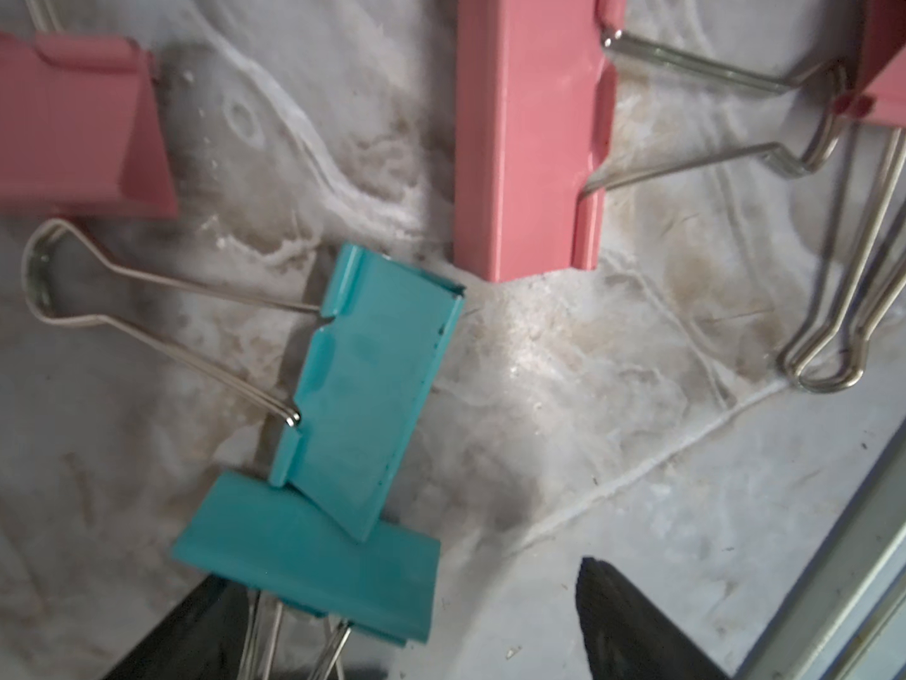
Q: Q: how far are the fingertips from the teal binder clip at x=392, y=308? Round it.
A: From the end effector fingertips to the teal binder clip at x=392, y=308 it is 6 centimetres.
